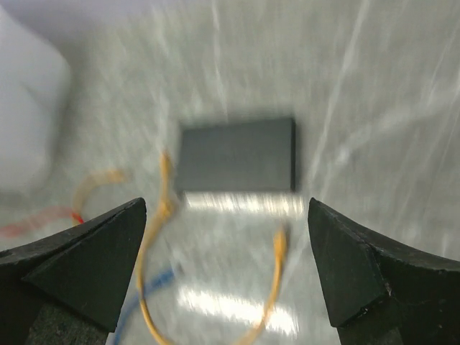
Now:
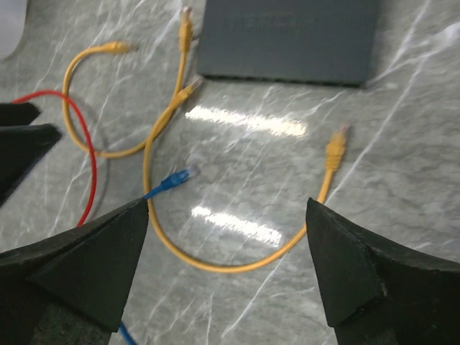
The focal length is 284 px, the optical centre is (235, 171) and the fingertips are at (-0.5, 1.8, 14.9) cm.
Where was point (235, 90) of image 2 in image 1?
[204, 205]
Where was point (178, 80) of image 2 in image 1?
[163, 200]
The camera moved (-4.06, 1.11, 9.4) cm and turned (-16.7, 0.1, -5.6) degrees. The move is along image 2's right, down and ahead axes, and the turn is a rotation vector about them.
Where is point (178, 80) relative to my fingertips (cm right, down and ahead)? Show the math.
In image 1: (163, 200)
Lens distortion: small
With the camera's turn undone = (163, 200) rotated by (16.7, -0.1, 5.6) degrees = (163, 109)
Parallax in y = 109 − 80 = 29 px
Pixels from centre = 109 − 171 = -62 px
Depth = (focal length × move down − pixels from centre × move ahead) / parallax = (284 × 1.11 − (-62) × 9.4) / 29 = (315.24 − (-582.8)) / 29 = 898.04 / 29 = 31.0 cm
Right of the camera = (x − centre x) × depth / focal length = (178 − 235) × 31.0 / 284 = -6.2 cm
Down from the camera = (y − centre y) × depth / focal length = (80 − 171) × 31.0 / 284 = -9.9 cm
From the fingertips = (right, down, depth) − fingertips = (-6.2, -9.9, 31.0) − (-0.5, 1.8, 14.9) = (-5.7, -11.7, 16.1) cm
Between the fingers? no
